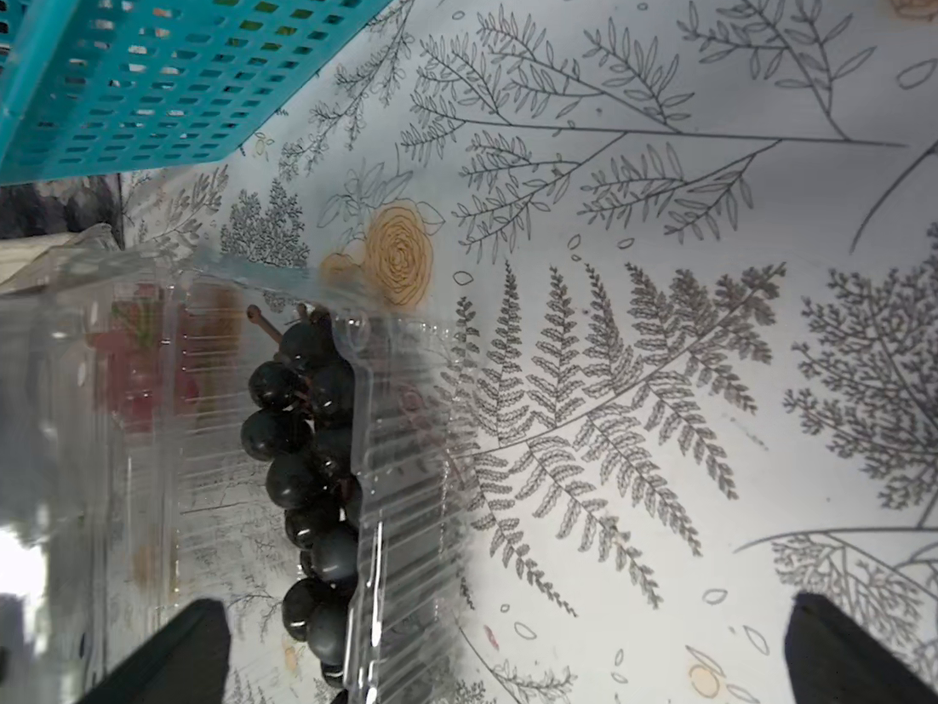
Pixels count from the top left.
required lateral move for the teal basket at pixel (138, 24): Left.
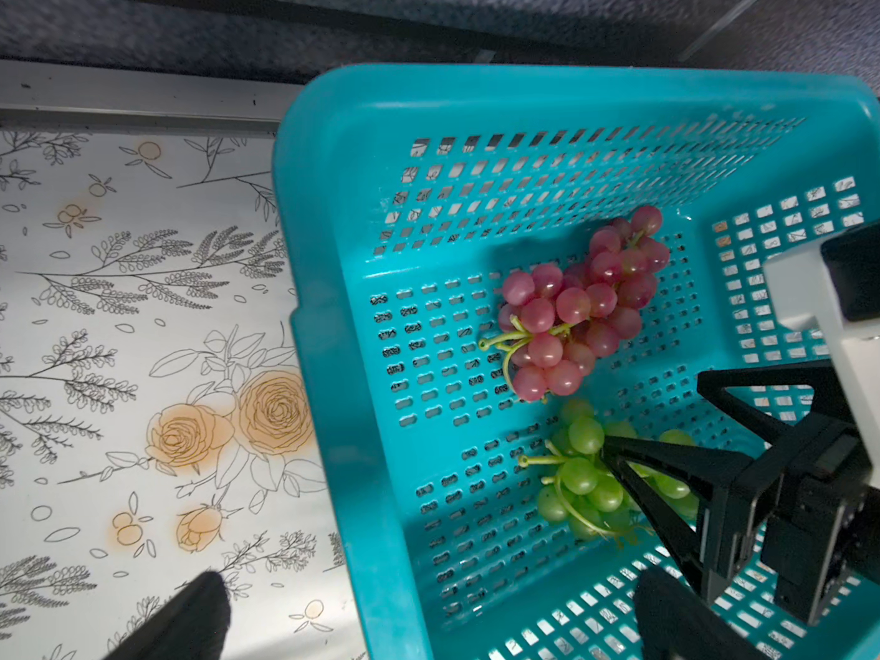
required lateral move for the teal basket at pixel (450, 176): Right.
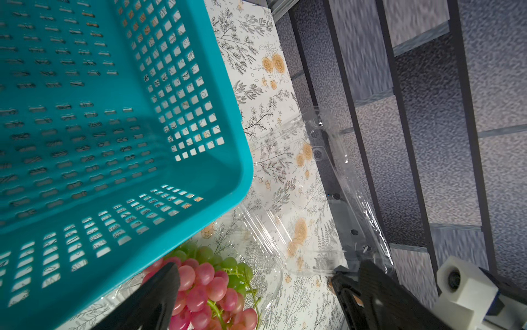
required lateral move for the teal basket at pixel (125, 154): Left.
